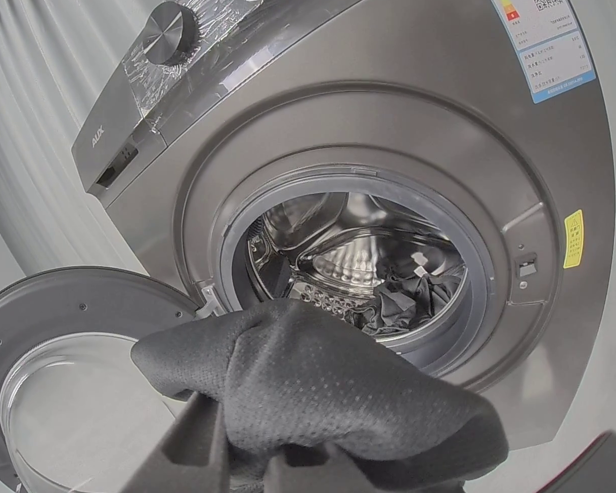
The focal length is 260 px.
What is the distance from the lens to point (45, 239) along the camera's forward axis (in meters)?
1.526

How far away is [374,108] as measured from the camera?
0.616ft

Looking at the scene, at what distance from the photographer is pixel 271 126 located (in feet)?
0.708

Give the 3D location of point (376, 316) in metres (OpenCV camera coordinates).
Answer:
(0.127, 0.127, 0.486)

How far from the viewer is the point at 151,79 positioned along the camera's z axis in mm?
195

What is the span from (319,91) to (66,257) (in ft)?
7.677

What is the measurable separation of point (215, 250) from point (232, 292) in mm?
67

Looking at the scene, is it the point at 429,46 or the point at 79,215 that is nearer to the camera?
the point at 429,46

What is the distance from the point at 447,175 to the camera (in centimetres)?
20.5

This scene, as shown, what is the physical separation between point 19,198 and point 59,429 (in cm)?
252.7

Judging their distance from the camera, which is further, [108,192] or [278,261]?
[278,261]

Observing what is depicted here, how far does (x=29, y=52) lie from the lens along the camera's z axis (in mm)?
645

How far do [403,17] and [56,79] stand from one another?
4.900 ft

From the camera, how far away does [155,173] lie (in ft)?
0.866

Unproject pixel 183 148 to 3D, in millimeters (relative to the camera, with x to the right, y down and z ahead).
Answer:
(-124, -101, 236)

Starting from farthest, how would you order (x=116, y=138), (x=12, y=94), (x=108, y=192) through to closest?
(x=12, y=94) > (x=108, y=192) > (x=116, y=138)

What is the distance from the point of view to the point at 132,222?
0.329m

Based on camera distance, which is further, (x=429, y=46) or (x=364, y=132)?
(x=364, y=132)

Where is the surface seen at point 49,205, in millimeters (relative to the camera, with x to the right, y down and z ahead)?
(-1787, -268, 1255)

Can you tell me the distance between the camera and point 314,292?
2.125 ft

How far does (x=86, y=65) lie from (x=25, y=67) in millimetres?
689

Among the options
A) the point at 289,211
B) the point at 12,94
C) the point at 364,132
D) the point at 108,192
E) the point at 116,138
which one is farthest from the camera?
the point at 12,94

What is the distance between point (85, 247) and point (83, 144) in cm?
154.7
